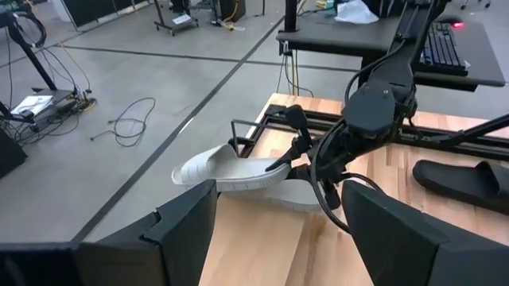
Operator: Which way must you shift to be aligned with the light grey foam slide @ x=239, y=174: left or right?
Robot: left
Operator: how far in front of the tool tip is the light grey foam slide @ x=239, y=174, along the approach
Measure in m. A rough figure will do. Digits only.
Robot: 0.34
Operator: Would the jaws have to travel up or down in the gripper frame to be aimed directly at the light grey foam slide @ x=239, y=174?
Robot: down
